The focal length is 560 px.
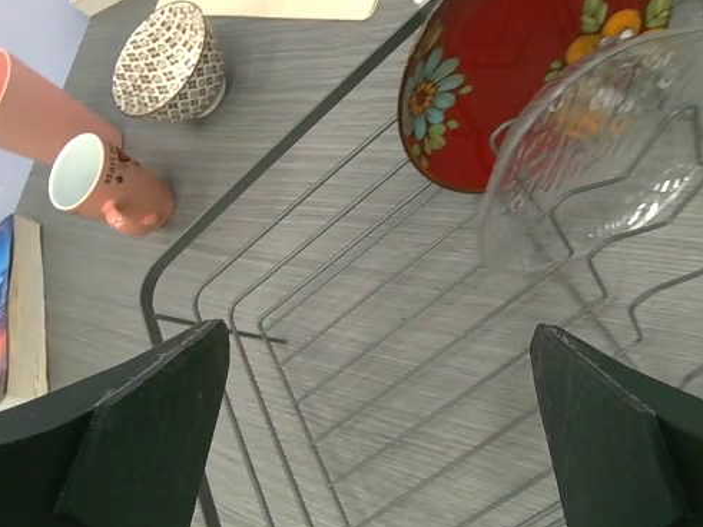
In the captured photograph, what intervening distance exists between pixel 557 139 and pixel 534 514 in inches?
8.02

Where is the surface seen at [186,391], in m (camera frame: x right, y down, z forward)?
(-0.035, 0.027, 0.121)

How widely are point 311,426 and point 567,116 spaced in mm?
270

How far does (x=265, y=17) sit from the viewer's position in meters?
0.55

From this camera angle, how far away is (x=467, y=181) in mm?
328

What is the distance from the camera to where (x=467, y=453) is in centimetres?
32.6

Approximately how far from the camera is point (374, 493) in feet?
1.17

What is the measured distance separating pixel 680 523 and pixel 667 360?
253 mm

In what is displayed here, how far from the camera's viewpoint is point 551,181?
0.25 meters

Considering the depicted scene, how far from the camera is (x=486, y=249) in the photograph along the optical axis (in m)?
0.27

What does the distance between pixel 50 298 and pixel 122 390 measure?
1.874 feet

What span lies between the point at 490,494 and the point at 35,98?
502 millimetres

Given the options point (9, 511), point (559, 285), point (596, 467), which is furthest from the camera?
point (559, 285)

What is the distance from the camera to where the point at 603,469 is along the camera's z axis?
98 mm

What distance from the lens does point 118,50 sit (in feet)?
2.19

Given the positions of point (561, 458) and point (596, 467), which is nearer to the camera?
point (596, 467)

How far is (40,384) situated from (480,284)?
447 millimetres

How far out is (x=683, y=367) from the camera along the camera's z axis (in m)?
0.29

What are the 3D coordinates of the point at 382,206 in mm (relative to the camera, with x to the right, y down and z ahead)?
(24, -42, 415)

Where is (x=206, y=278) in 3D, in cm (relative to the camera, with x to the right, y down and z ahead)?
(-12.1, 1.3, 47.9)

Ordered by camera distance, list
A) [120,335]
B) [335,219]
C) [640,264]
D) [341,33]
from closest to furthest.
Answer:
[640,264] < [335,219] < [341,33] < [120,335]

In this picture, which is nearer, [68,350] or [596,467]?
[596,467]
